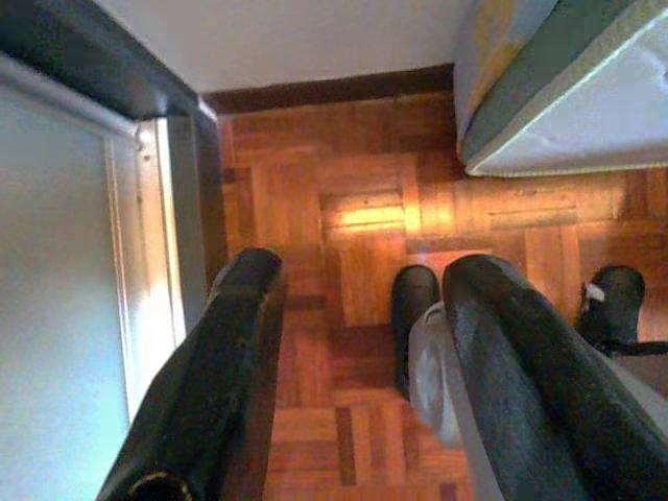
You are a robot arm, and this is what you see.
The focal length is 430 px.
how far away is the point at (297,442) from the camera in this shot
1. 18.1 cm 2. 66.2 cm 3. 34.6 cm
Answer: 2.
How far does the point at (515,278) sit from the point at (251,40)?
1. 20.9 cm 2. 4.4 cm 3. 45.5 cm 4. 9.6 cm
Answer: 3.
I'd like the distance from the camera to the point at (251,40).
1. 21.3 cm 2. 45.5 cm
Answer: 2.
Could you tell me how far apart the point at (474,43) and the point at (297,442) really are?
1. 36.3 cm 2. 59.2 cm
Answer: 2.
